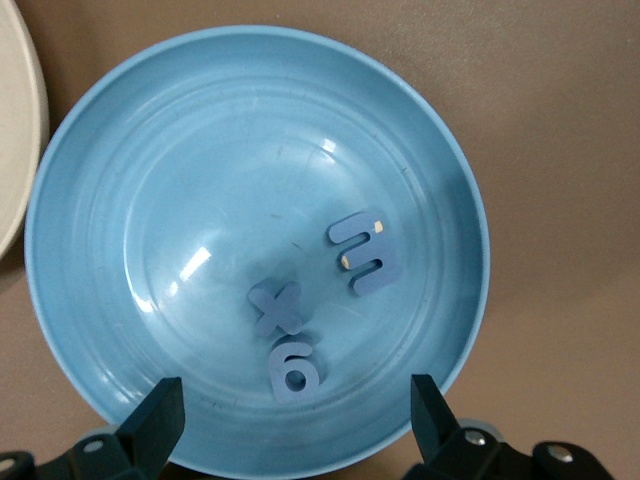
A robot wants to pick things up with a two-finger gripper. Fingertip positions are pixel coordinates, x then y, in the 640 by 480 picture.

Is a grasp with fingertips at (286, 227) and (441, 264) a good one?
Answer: No

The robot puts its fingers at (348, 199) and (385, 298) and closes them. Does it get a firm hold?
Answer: Yes

